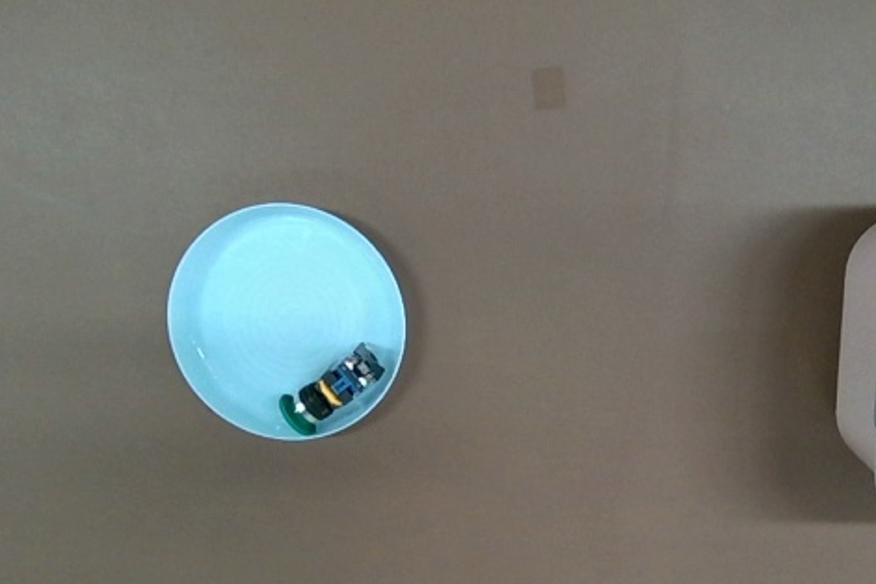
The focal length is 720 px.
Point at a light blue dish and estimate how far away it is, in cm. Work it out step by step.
Location: (279, 289)
Edge pixels: (200, 236), (373, 408)
Span in the image = sqrt((373 - 200)^2 + (408 - 236)^2) = 244 px
Real span: about 18.6 cm
Distance from the camera = focal length * real span / span in the image = 720 * 18.6 / 244 = 54.9 cm
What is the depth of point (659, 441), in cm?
58.2
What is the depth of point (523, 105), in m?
0.536
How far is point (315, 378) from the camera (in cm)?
57.3
